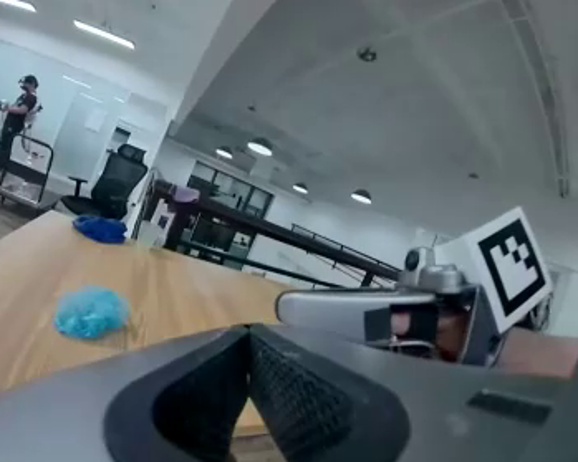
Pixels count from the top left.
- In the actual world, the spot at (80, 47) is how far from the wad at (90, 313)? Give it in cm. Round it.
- About 601 cm.
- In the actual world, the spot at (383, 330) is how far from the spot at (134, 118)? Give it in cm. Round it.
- About 580 cm.
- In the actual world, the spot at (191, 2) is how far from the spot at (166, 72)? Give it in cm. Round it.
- About 195 cm.
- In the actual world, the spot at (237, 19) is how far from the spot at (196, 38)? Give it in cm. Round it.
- About 346 cm.
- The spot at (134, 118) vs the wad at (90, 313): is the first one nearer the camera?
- No.
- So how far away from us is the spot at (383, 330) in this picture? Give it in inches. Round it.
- About 6 in.
